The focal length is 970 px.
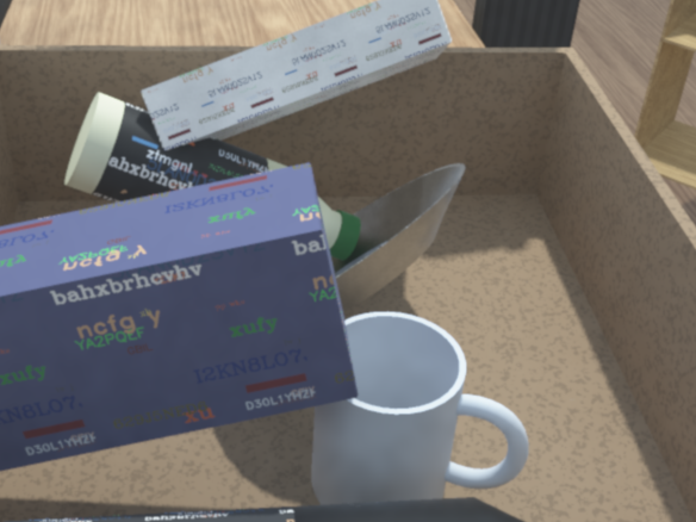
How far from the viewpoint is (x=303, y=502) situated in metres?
0.496

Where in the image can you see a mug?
(404, 439)

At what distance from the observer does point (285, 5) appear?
1017mm

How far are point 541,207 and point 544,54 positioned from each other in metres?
0.118

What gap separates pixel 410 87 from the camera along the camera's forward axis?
2.222ft

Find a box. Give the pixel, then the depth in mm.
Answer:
(150,319), 396 mm

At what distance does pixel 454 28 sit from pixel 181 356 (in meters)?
0.675

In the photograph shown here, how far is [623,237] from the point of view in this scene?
0.582 m

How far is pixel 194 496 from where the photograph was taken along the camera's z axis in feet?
1.625

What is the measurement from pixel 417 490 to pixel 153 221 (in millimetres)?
182

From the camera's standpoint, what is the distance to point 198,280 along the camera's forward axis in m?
0.389

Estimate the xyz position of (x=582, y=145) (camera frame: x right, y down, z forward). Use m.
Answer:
(0.156, -0.077, 0.647)

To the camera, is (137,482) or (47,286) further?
(137,482)

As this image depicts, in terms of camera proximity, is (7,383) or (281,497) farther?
(281,497)

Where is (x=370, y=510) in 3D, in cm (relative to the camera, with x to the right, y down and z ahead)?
(0.9, 10.1, 39.2)

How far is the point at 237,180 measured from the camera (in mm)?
436

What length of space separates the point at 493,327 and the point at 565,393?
68 millimetres

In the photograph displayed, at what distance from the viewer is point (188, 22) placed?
3.181 ft

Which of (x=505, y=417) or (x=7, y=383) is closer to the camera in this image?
(x=7, y=383)
